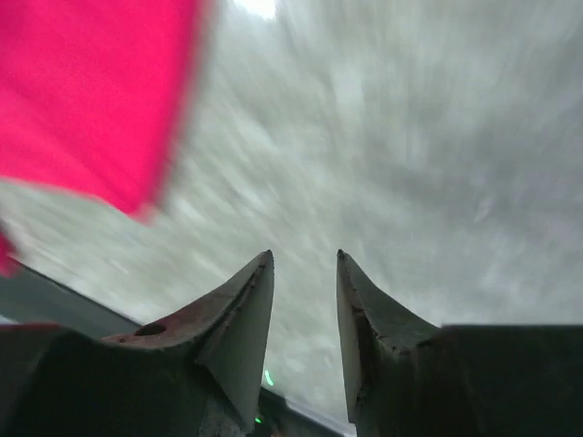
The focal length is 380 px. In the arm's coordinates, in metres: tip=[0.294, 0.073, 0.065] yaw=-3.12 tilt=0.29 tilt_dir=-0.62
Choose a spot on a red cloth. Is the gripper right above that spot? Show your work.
Red cloth: at (95, 57)
Where the gripper would land: (333, 180)
Offset right in the picture ≈ -0.114 m
Offset up in the picture ≈ 0.053 m
Picture right, in the arm's axes = (cos(yaw), sin(yaw)) = (cos(-3.12), sin(-3.12)) = (-1.000, -0.022)
Picture up, in the arm's axes = (-sin(yaw), cos(yaw)) = (0.022, -1.000)
Move = offset right * picture right + offset up * picture up = -0.114 * (-1.000, -0.022) + 0.053 * (0.022, -1.000) = (0.115, -0.050) m
New position = tip + move = (0.294, 0.073) + (0.115, -0.050) = (0.409, 0.023) m
Distance to move = sqrt(0.115^2 + (-0.050)^2) = 0.125 m
Lined up (within 0.02 m)? 0.125 >= 0.02, so no
